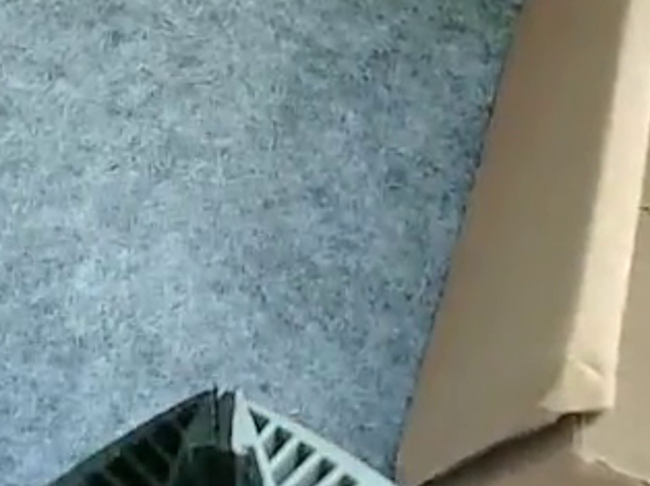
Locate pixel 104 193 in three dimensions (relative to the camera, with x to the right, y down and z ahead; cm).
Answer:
(-4.2, -0.9, 17.5)

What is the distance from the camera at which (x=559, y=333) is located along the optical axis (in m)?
0.114

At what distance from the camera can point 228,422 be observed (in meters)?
0.121

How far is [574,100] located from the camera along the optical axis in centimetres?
14.3

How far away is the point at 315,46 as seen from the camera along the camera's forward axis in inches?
7.93

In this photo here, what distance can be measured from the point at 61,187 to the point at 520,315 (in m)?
0.090

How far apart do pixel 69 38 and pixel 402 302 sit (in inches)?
3.35

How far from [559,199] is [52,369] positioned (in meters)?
0.088

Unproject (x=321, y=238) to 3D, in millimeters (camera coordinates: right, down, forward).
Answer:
(-1, -1, 182)

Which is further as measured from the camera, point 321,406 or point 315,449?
point 321,406

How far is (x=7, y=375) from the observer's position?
0.512 ft

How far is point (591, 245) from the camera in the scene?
0.383 ft

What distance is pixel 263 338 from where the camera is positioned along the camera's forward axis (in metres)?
0.171

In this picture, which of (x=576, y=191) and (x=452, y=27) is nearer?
(x=576, y=191)

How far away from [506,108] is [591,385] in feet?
0.304

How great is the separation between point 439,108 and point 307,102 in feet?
0.096

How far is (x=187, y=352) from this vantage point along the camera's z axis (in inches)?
6.53

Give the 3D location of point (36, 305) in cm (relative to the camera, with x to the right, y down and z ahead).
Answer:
(-5.1, 1.1, 16.2)

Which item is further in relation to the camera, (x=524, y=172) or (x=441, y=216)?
(x=441, y=216)

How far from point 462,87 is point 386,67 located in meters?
0.017

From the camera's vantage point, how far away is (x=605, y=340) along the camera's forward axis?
4.35 inches

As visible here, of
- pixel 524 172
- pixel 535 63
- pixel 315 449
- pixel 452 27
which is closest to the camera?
pixel 315 449

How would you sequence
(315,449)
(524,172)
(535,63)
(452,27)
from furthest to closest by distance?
(452,27) → (535,63) → (524,172) → (315,449)
